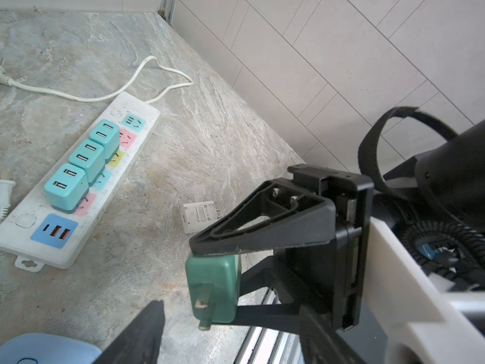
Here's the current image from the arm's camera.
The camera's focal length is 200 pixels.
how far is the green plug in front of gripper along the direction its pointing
2.5 cm more.

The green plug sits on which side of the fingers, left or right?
Hmm, left.

